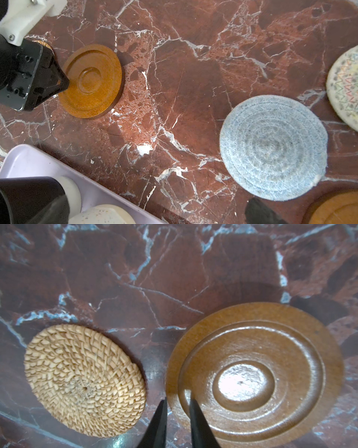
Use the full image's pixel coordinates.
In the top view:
Operator: What is the distance between the camera and the blue-grey coaster at 273,147?
a) 477mm b) 1049mm c) 217mm
Robot: c) 217mm
Operator: Give me the range from the camera to pixel 232,160.
a) 219mm b) 463mm
Robot: a) 219mm
Operator: Distance of pixel 311,213 from the lens?
a) 60mm b) 33mm c) 203mm d) 110mm
Robot: c) 203mm
Operator: Which is the more faraway one, pixel 350,56 or pixel 30,124?
a) pixel 350,56 b) pixel 30,124
Robot: b) pixel 30,124
